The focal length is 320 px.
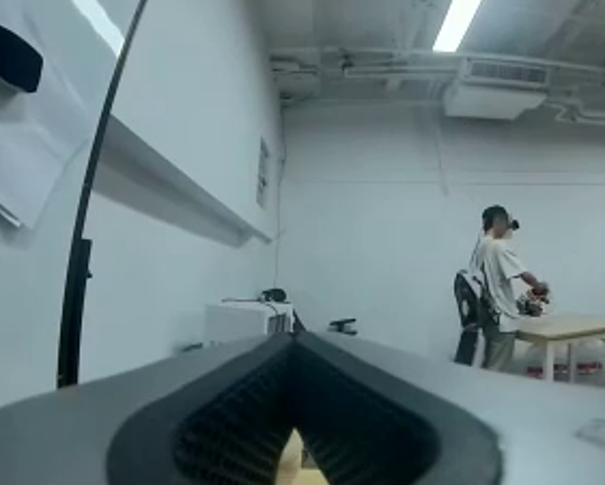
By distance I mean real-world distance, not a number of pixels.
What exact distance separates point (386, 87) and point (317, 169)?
1228 mm

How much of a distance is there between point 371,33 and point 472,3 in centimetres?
110.1

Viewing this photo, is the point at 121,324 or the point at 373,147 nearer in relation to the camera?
the point at 121,324

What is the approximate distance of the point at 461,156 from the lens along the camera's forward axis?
10.513 ft

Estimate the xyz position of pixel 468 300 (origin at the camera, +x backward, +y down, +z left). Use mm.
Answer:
(-2268, 456, -1210)

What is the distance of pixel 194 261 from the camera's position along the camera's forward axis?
67.59 inches

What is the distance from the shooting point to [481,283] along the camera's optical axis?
2187 mm

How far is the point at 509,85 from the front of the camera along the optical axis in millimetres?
2580

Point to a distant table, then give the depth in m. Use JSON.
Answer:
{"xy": [584, 330], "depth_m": 1.893}

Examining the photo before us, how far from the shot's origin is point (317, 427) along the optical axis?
0.334 feet

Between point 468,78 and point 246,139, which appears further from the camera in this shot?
point 468,78

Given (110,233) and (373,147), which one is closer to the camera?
(110,233)

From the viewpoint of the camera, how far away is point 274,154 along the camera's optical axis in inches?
117.82

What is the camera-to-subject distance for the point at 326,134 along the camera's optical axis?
3.34 metres

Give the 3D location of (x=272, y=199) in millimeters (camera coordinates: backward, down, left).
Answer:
(-3009, -400, 284)

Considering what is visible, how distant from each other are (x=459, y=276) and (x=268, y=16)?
2.56 m

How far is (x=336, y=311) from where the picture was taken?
315.1cm

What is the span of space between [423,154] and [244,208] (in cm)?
214.1
